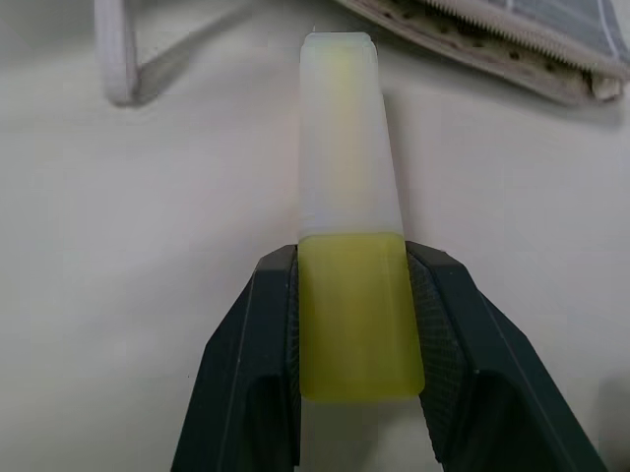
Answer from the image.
Input: distance camera the highlighter at pixel column 346, row 211
Measure in metres. No need to be exact. Answer in a sentence.
Output: Relative to the camera, the highlighter at pixel column 346, row 211 sits at a depth of 0.09 meters.
Input: the depth at the spot at column 617, row 77, in metres? No need to be exact. Answer in a sentence.
Output: The z-distance from the camera to the spot at column 617, row 77 is 0.14 meters.
Input: depth of the spot at column 468, row 297
Measure in metres. No need to be exact. Answer in a sentence.
Output: Along the camera's viewing axis, the spot at column 468, row 297 is 0.07 meters out.
Input: Now find how far the spot at column 285, row 412 is from the highlighter at pixel column 346, row 211. Measure in metres. No need to be exact. Answer in a sentence.
Output: The 3D distance between the highlighter at pixel column 346, row 211 and the spot at column 285, row 412 comes to 0.05 meters.
Input: Guess how far the spot at column 299, row 293 is from the lens. Measure in metres. No need to be exact. Answer in a sentence.
Output: From the viewpoint of this photo, the spot at column 299, row 293 is 0.08 meters away.
